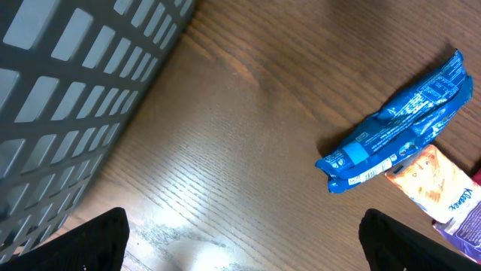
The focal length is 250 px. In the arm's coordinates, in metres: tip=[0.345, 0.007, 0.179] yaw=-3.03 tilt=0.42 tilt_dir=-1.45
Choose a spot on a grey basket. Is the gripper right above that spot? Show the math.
Grey basket: at (86, 48)
Where the gripper would land: (241, 158)
Gap right in the picture ~ -0.086 m
Gap up in the picture ~ 0.079 m
Picture right, in the arm's axes = (cos(yaw), sin(yaw)) = (cos(-3.03), sin(-3.03)) = (-0.994, -0.111)
Picture up, in the arm's axes = (-sin(yaw), cos(yaw)) = (0.111, -0.994)
Move = gap right * picture right + gap up * picture up = -0.086 * (-0.994, -0.111) + 0.079 * (0.111, -0.994) = (0.094, -0.069) m
New position = tip + move = (0.345, 0.007) + (0.094, -0.069) = (0.439, -0.062) m
Distance to move = sqrt(0.094**2 + (-0.069)**2) = 0.117 m
Lined up (within 0.02 m)? 0.117 >= 0.02, so no
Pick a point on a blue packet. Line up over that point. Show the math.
Blue packet: at (401, 128)
Where the gripper would land: (241, 158)
Gap right in the picture ~ 0.169 m
Gap up in the picture ~ 0.037 m
Picture right, in the arm's axes = (cos(yaw), sin(yaw)) = (cos(-3.03), sin(-3.03)) = (-0.994, -0.111)
Picture up, in the arm's axes = (-sin(yaw), cos(yaw)) = (0.111, -0.994)
Move = gap right * picture right + gap up * picture up = 0.169 * (-0.994, -0.111) + 0.037 * (0.111, -0.994) = (-0.164, -0.056) m
New position = tip + move = (0.345, 0.007) + (-0.164, -0.056) = (0.181, -0.049) m
Distance to move = sqrt((-0.164)**2 + (-0.056)**2) = 0.173 m
Already lined up (within 0.02 m)? 0.173 >= 0.02, so no
